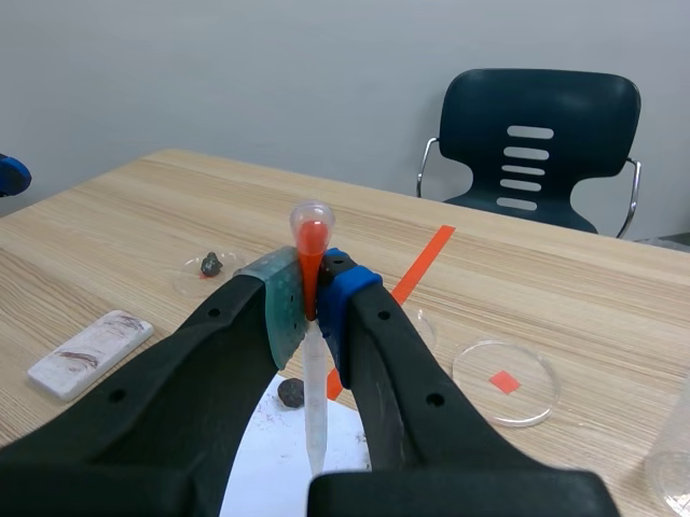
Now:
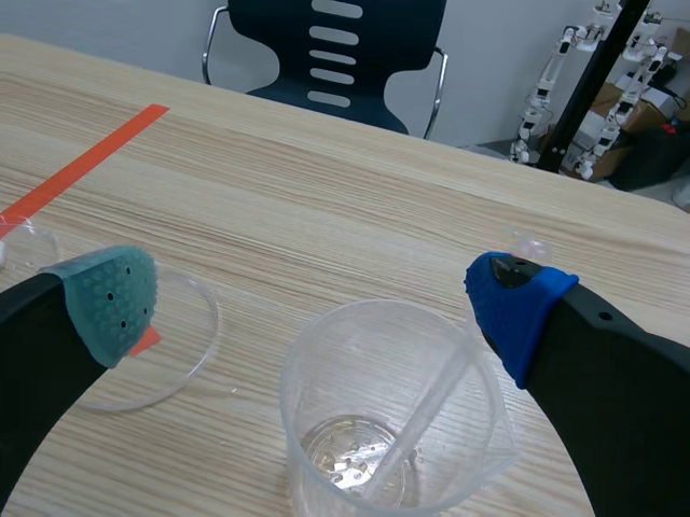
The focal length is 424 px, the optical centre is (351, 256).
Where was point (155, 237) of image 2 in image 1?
[487, 319]
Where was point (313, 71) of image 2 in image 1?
[502, 182]
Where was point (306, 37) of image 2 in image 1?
[500, 155]
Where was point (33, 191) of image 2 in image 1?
[397, 286]
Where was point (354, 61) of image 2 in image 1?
[543, 172]
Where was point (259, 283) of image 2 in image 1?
[572, 354]
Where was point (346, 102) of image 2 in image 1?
[533, 206]
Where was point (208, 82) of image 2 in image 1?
[421, 196]
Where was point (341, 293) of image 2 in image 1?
[636, 365]
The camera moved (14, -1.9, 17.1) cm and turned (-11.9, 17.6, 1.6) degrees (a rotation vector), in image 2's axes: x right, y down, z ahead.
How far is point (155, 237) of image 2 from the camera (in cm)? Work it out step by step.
Match in image 1: (487, 319)
Lens distortion: small
With the camera's turn undone = (487, 319) rotated by (11.9, -17.6, -1.6) degrees = (352, 227)
Disparity in x = 352 − 155 = 197 px
Pixels from centre = 352 − 351 = 1 px
Depth = (focal length × move right − pixels from centre × move ahead) / disparity = (424 × 14 − 1 × 17.1) / 197 = (5936 − 17.1) / 197 = 5918.9 / 197 = 30.0 cm
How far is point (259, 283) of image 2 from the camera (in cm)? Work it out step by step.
Match in image 1: (572, 354)
Lens distortion: small
With the camera's turn undone = (572, 354) rotated by (11.9, -17.6, -1.6) degrees = (423, 255)
Disparity in x = 423 − 259 = 164 px
Pixels from centre = 423 − 351 = 72 px
Depth = (focal length × move right − pixels from centre × move ahead) / disparity = (424 × 14 − 72 × 17.1) / 164 = (5936 − 1231.2) / 164 = 4704.8 / 164 = 28.7 cm
